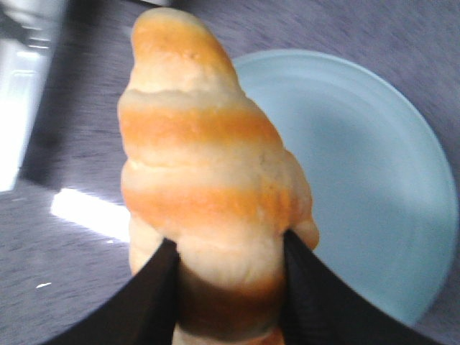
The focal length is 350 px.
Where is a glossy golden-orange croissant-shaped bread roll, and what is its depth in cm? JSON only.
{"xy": [213, 183], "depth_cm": 10.2}
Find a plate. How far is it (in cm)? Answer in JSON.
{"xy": [371, 157], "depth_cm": 24.4}
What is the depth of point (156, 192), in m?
0.10
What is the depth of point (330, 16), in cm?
26.1
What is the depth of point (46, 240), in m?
0.27
